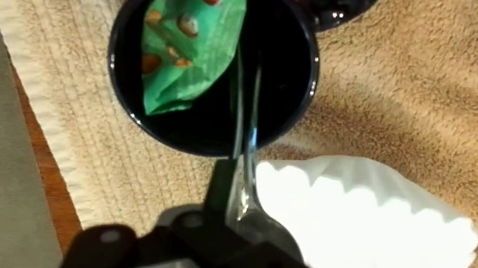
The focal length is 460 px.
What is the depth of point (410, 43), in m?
0.279
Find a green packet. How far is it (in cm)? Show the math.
Position in the image: (195, 46)
Edge pixels: (141, 43), (235, 52)
Size in pixels = √((235 - 141)² + (52 - 43)²) = 94 px
True size ≈ 3.8 cm
Depth = focal length · true size / size in pixels = 460 · 3.8 / 94 = 18.6 cm
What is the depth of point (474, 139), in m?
0.314
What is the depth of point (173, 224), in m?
0.114
